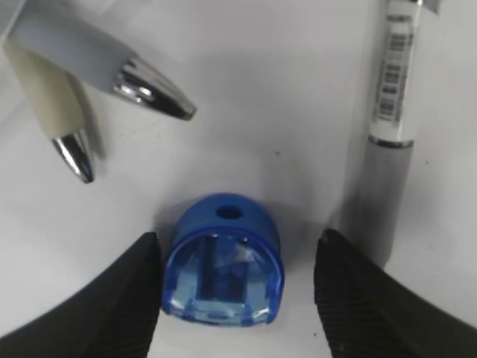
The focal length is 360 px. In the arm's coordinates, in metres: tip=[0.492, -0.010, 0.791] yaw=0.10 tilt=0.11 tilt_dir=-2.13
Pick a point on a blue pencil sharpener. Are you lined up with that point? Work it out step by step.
Blue pencil sharpener: pixel (223, 260)
Going straight down, the gripper lands at: (236, 241)
Error right in the picture ≈ -0.003 m
Error up in the picture ≈ 0.005 m (measured parallel to the ground, though from here the point appears below the landing spot)
Picture right, in the arm's axes = (cos(yaw), sin(yaw)) = (cos(0.10), sin(0.10)) = (0.995, 0.100)
Picture up, in the arm's axes = (-sin(yaw), cos(yaw)) = (-0.100, 0.995)
Move = error right × picture right + error up × picture up = -0.003 × (0.995, 0.100) + 0.005 × (-0.100, 0.995) = (-0.003, 0.005) m
Target = tip + move = (0.492, -0.010) + (-0.003, 0.005) = (0.489, -0.005) m
Length of the move = √((-0.003)² + 0.005²) = 0.006 m
Lined up (within 0.02 m)? 0.006 < 0.02, so yes
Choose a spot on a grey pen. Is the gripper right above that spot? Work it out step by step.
Grey pen: pixel (388, 149)
Going straight down, the gripper lands at: (236, 241)
Error right in the picture ≈ 0.040 m
Error up in the picture ≈ 0.037 m
Picture right, in the arm's axes = (cos(yaw), sin(yaw)) = (cos(0.10), sin(0.10)) = (0.995, 0.100)
Picture up, in the arm's axes = (-sin(yaw), cos(yaw)) = (-0.100, 0.995)
Move = error right × picture right + error up × picture up = 0.040 × (0.995, 0.100) + 0.037 × (-0.100, 0.995) = (0.036, 0.041) m
Target = tip + move = (0.492, -0.010) + (0.036, 0.041) = (0.528, 0.031) m
Length of the move = √(0.036² + 0.041²) = 0.055 m
Lined up (within 0.02 m)? 0.055 ≥ 0.02, so no
